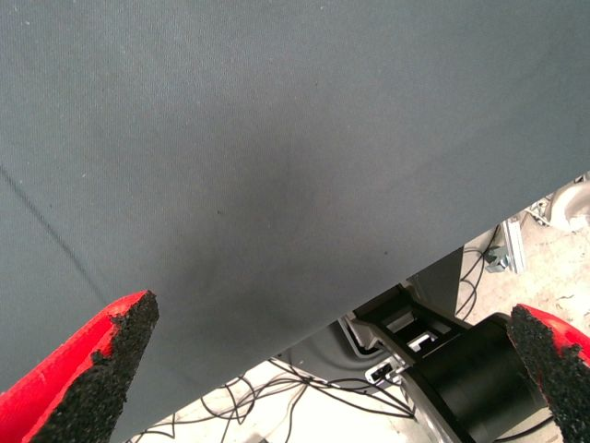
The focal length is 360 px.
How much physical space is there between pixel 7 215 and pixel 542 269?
1.668 m

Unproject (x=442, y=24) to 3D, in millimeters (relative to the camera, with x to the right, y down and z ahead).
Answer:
(73, -104, 184)

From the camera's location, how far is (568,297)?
1.487 metres

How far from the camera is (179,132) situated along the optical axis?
6.52 inches

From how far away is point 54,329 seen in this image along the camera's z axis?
174 millimetres

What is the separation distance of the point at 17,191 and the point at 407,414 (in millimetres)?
613

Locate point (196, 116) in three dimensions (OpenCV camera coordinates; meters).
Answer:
(-0.048, -0.050, 0.166)

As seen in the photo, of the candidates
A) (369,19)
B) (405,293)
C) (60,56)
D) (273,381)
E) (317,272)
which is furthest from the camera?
(273,381)

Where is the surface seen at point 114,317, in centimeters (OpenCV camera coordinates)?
(-4.1, 2.0, 7.9)

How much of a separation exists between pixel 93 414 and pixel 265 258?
126 millimetres

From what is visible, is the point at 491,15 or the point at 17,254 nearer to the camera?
the point at 17,254

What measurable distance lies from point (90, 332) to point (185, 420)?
50.75 inches

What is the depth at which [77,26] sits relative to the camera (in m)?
0.145

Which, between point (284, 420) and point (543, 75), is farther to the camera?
point (284, 420)

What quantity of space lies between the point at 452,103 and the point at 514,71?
43mm

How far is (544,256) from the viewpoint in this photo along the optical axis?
4.560 feet

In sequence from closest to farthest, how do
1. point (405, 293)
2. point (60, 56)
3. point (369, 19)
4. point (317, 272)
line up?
point (60, 56) < point (369, 19) < point (317, 272) < point (405, 293)

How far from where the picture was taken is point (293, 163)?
0.183m

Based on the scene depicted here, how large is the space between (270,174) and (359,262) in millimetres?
73

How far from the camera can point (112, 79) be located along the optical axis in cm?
15.3

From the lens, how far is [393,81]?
185mm

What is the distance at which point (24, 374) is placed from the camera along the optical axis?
0.581 feet

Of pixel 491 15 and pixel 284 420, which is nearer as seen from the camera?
pixel 491 15
